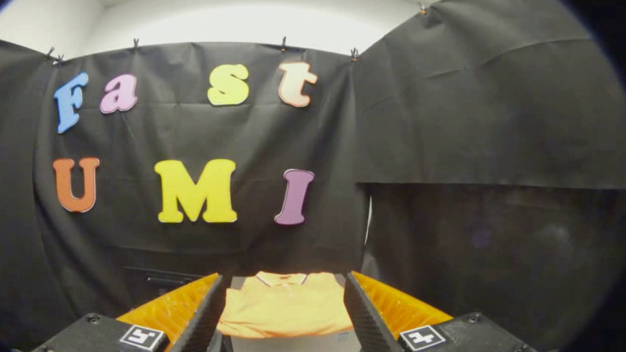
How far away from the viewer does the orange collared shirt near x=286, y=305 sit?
around 54.4 cm
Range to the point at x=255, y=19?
around 105.8 cm
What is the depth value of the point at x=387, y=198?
around 97.3 cm
